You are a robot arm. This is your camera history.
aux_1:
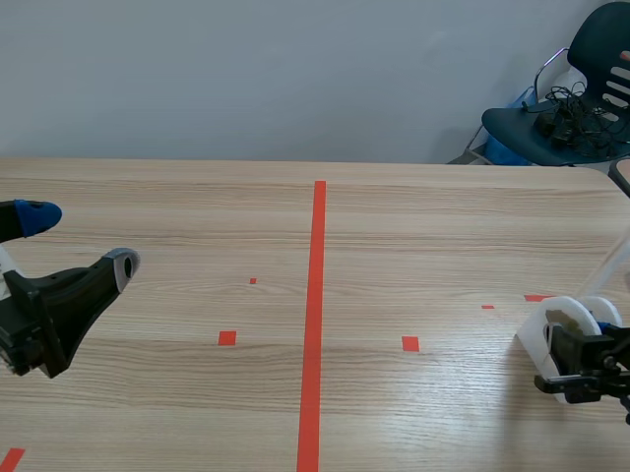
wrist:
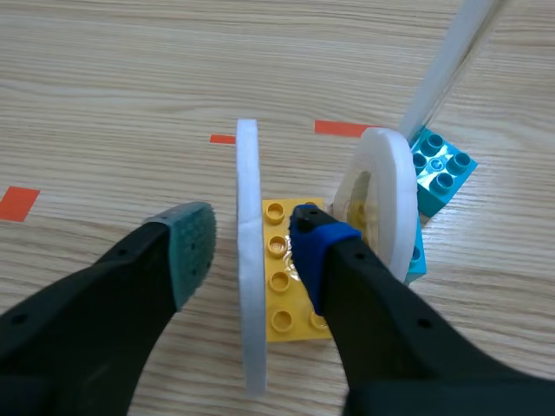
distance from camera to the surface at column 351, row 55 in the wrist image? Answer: 22.9 cm
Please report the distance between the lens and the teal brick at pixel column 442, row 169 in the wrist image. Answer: 16.9 cm
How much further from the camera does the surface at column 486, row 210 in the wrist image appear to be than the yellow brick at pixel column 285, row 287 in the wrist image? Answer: 2.7 cm
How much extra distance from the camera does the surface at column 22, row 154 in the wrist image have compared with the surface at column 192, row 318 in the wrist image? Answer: 3.7 cm
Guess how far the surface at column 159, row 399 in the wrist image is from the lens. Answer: 14.9 cm
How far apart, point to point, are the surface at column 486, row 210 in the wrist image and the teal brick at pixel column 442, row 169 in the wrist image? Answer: 4.1 cm
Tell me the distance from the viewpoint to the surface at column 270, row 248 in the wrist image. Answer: 16.2 cm
